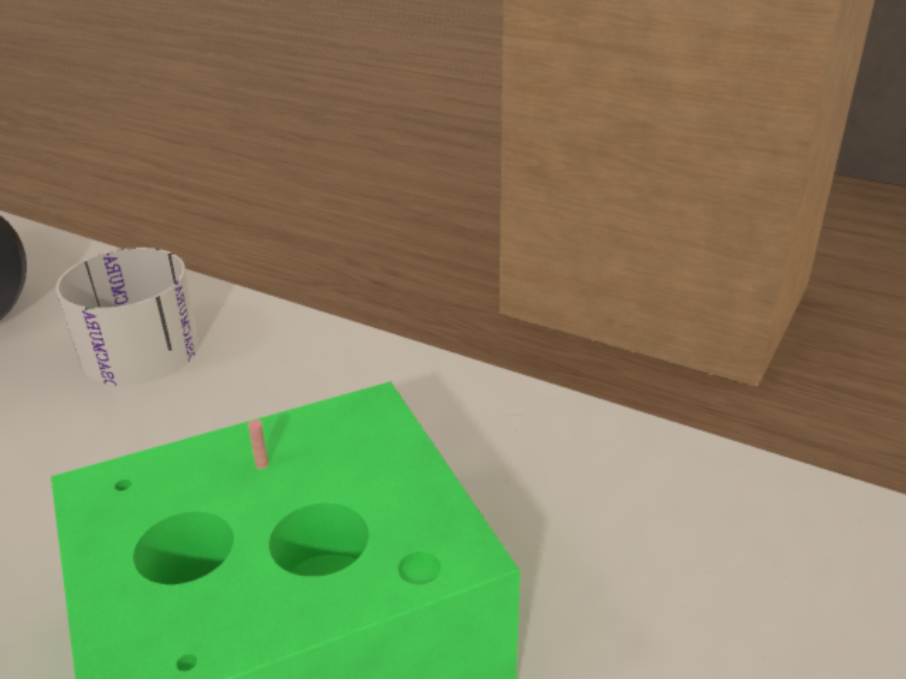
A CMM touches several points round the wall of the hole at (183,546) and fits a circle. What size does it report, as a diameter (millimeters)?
Approximately 28 millimetres

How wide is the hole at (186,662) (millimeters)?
Approximately 5 millimetres

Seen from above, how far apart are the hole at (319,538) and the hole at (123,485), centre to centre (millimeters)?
Approximately 67 millimetres

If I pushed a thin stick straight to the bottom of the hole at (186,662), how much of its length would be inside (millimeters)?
Approximately 3 millimetres

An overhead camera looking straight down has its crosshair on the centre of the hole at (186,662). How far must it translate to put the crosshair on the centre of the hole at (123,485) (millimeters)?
Approximately 73 millimetres

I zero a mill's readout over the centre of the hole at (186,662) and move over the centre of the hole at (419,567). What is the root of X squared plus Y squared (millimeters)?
Approximately 64 millimetres

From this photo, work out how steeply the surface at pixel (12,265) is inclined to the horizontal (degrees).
Approximately 90 deg

